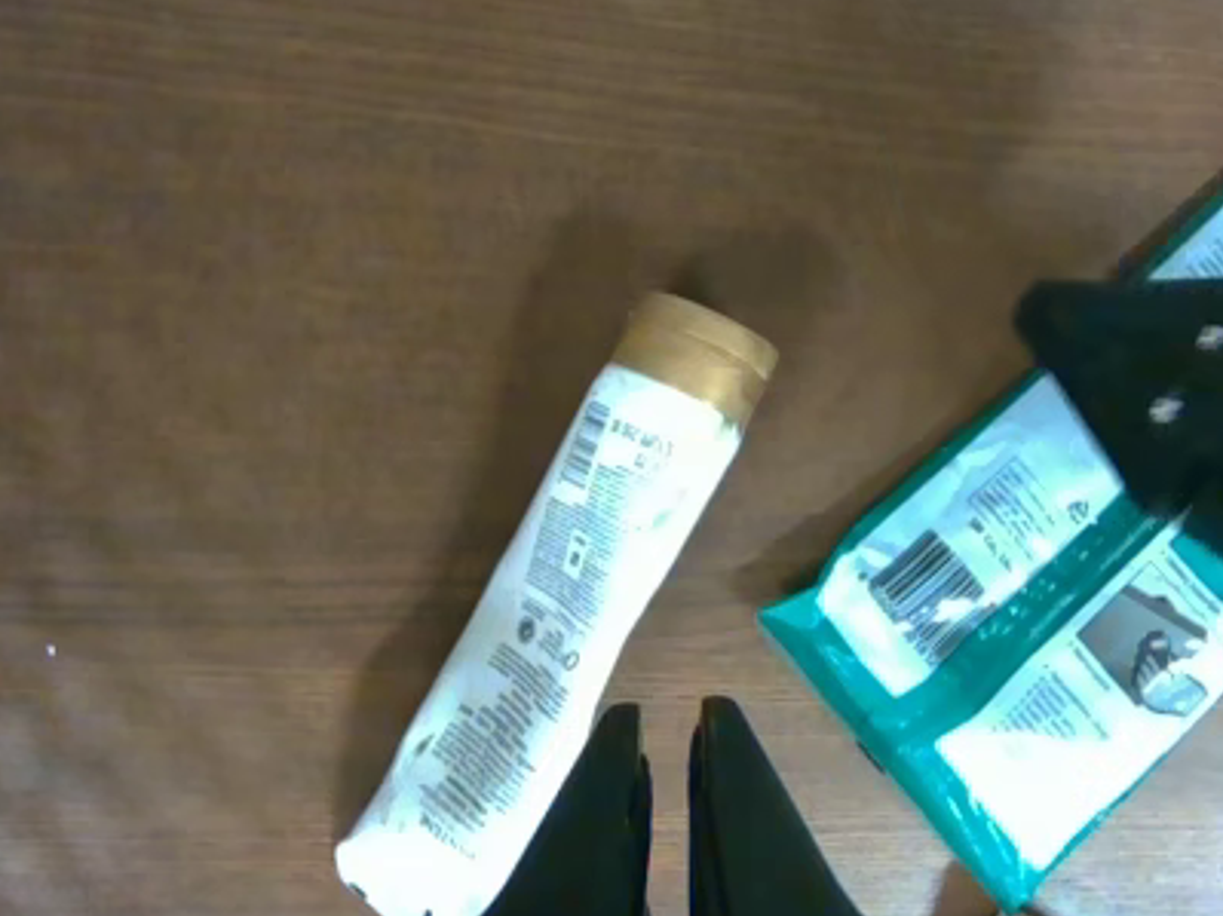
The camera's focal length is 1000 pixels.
On the screen, to get to the white tube, which vertical direction does the tan cap at pixel x=688, y=344 need to take?
down
The tan cap at pixel x=688, y=344 is where the white tube has to end up. Which way does it move, left or right?
right
width of the tan cap at pixel x=688, y=344 more than 45 millimetres?
no
